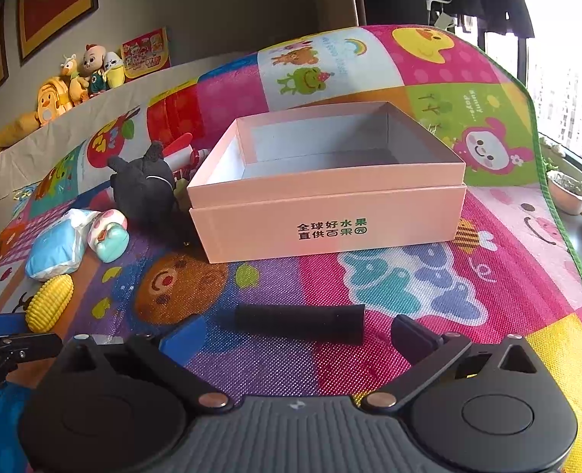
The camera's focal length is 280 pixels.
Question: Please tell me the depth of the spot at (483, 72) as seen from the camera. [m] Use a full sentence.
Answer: The camera sees the spot at (483, 72) at a depth of 0.337 m.

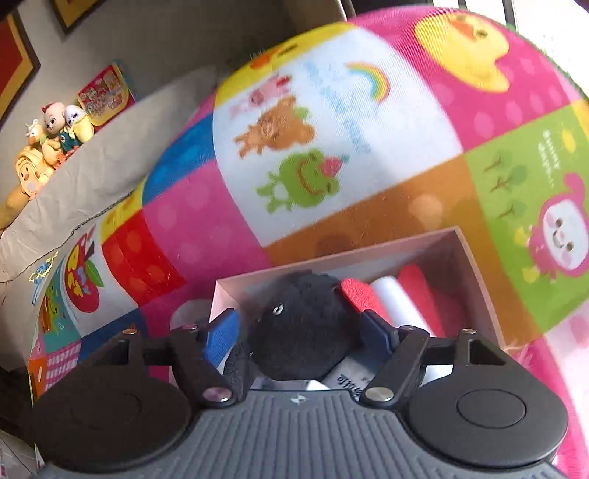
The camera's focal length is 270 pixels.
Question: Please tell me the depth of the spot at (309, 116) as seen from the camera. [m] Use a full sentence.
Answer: The camera sees the spot at (309, 116) at a depth of 0.213 m.

